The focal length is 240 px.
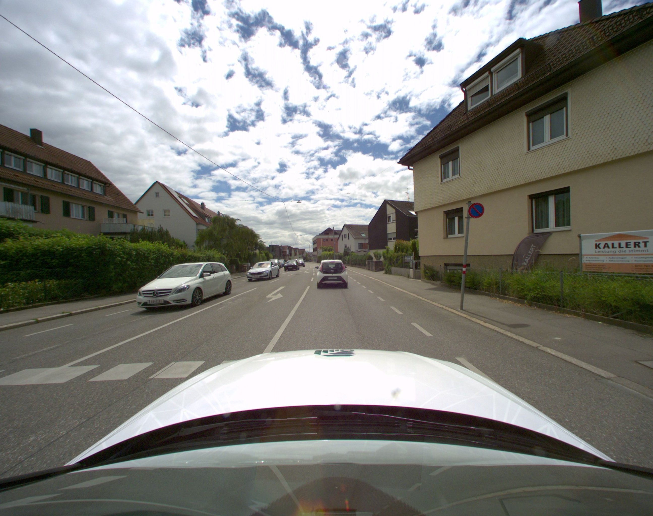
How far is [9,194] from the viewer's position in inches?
646

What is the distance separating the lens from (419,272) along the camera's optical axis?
15.6 m

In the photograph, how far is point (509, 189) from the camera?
375 inches

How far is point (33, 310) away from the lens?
8.46 m

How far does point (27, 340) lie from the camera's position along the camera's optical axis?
17.2ft

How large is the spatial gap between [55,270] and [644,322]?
1882cm

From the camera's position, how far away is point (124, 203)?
26574 mm

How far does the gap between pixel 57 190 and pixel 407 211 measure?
36405 mm

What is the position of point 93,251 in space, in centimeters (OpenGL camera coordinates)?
(-1063, 20, -1091)

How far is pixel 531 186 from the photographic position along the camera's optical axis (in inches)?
346

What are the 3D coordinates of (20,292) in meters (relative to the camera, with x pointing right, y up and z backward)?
(-11.14, -1.27, -8.76)

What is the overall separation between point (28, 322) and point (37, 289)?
3450mm

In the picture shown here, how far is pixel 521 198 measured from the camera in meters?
9.12

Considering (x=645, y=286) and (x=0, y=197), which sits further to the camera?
(x=0, y=197)

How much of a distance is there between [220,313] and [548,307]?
8.77 m

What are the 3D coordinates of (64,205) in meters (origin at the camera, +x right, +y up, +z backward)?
(-21.78, 4.07, -19.98)

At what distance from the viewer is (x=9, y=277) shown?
33.3ft

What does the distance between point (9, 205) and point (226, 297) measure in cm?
1586

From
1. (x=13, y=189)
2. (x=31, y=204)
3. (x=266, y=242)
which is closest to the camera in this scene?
(x=31, y=204)

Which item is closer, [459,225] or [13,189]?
[459,225]

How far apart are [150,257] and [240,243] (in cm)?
1878

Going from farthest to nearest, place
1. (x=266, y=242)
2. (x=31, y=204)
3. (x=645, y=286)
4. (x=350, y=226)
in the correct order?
(x=350, y=226) → (x=266, y=242) → (x=31, y=204) → (x=645, y=286)
